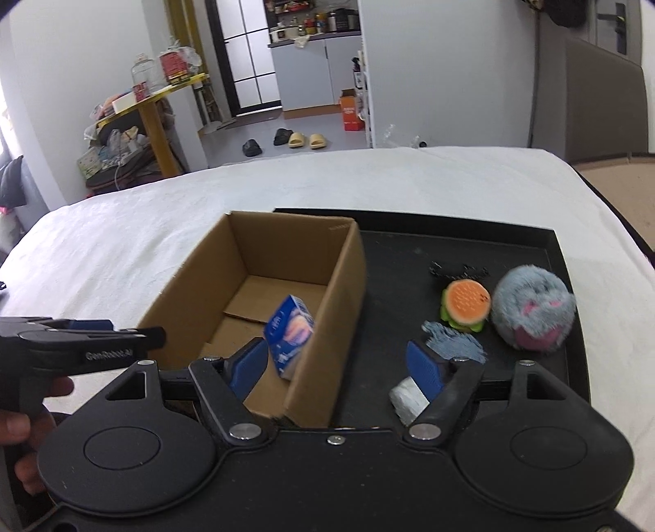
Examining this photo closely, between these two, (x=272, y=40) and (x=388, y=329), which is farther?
(x=272, y=40)

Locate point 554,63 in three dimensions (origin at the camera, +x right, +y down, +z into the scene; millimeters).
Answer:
(975, -919, 857)

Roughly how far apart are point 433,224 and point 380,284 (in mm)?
108

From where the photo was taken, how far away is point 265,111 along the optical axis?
8.856ft

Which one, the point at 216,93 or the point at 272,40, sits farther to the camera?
the point at 216,93

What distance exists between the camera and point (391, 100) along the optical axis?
1.277 metres

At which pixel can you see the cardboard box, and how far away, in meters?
(347,261), 0.234 meters

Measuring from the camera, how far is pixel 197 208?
0.545 metres

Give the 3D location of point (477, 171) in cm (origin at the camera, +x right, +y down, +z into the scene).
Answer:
(26.3, -18.1, 50.5)

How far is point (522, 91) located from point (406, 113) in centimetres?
64.1

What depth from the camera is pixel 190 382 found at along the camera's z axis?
0.079m

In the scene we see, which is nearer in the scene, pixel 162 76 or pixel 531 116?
pixel 162 76

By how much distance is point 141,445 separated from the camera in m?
0.044

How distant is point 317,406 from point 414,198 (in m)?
0.371

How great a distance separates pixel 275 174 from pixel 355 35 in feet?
6.813

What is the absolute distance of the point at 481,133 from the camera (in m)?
1.328

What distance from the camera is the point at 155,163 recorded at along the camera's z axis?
48.91 inches

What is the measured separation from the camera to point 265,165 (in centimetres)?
64.1
